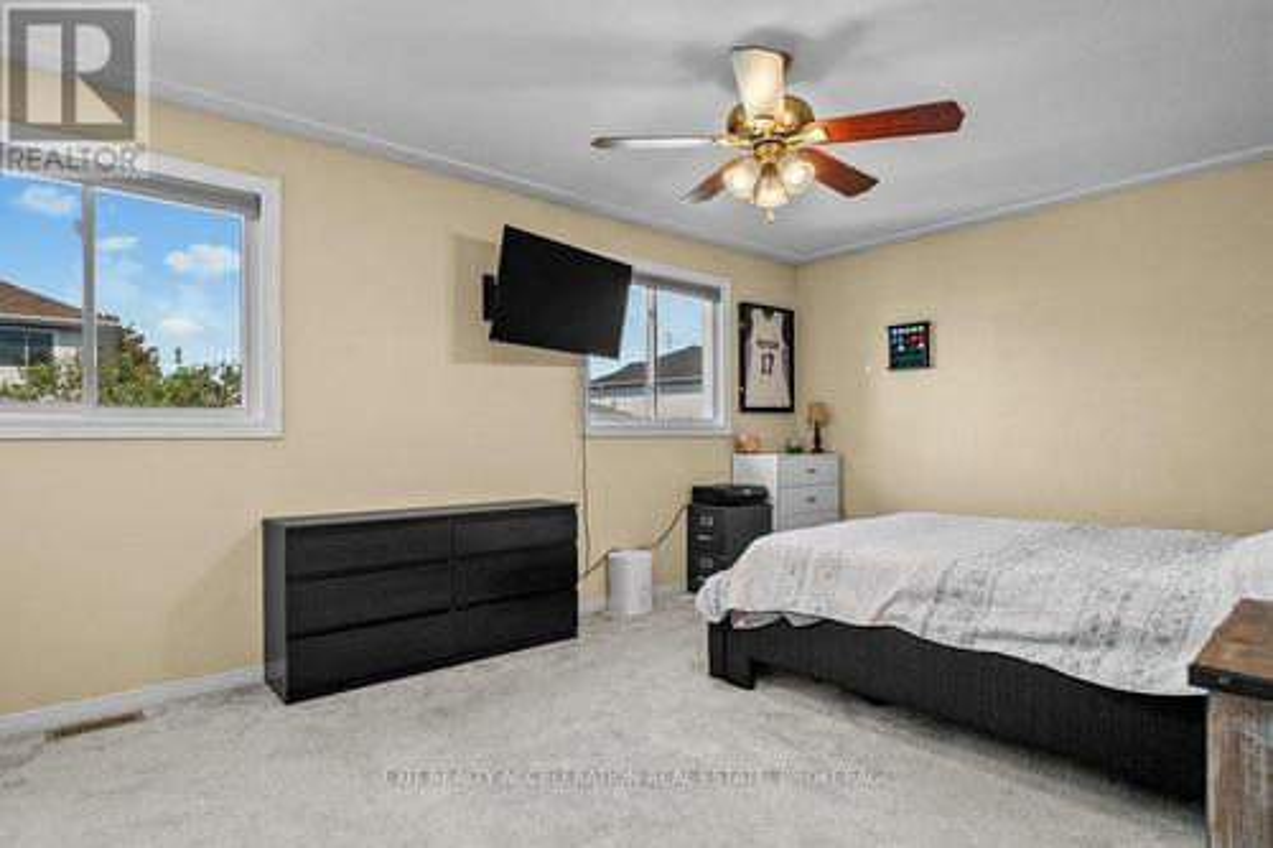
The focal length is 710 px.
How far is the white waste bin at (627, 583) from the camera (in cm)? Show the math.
Edges: (629, 549), (629, 617)
Physical span ≈ 41.3 cm
Span in the image = 617 - 549 = 68 px
Depth = focal length × physical span / span in the image = 710 × 41.3 / 68 = 431.2 cm
